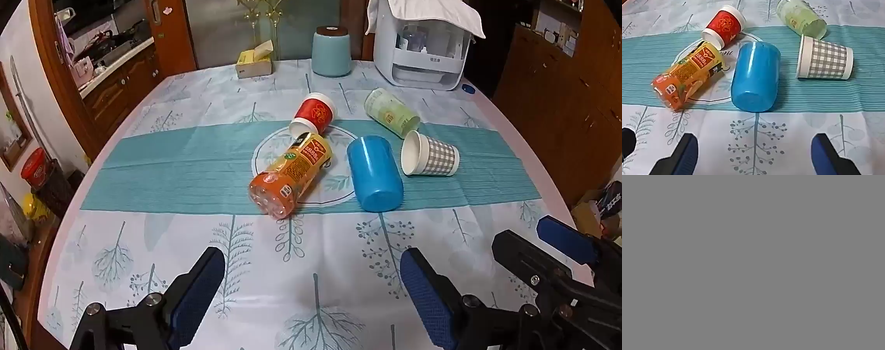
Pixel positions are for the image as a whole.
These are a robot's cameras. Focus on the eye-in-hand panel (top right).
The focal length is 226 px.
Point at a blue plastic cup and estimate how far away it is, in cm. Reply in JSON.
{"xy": [755, 76], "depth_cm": 32.1}
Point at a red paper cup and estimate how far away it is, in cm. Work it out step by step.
Position in the image: (725, 25)
Edge pixels: (712, 18), (736, 36)
Size in pixels = sqrt((736 - 712)^2 + (36 - 18)^2) = 30 px
Actual size: about 6.1 cm
Distance = focal length * actual size / size in pixels = 226 * 6.1 / 30 = 46.0 cm
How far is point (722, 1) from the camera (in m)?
0.617
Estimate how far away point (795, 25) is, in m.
0.426
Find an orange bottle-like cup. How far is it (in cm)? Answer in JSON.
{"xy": [689, 75], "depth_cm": 35.1}
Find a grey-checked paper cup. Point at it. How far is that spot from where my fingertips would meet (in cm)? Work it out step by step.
Where the fingertips would meet: pixel (756, 140), depth: about 12.9 cm
Grey-checked paper cup: pixel (825, 58), depth: about 32.8 cm
Forward = object depth - fingertip depth = 32.8 - 12.9 = 19.9 cm
Right of the fingertips: about 10.5 cm
Down from the fingertips: about -6.6 cm
Distance = sqrt(forward^2 + right^2 + down^2) = sqrt(19.9^2 + 10.5^2 + (-6.6)^2) = 23.4 cm
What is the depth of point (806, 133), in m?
0.307
